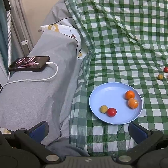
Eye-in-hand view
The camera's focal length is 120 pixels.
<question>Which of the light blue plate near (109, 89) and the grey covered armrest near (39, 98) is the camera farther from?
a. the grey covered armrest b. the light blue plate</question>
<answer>b</answer>
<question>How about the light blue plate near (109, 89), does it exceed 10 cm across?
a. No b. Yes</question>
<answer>b</answer>
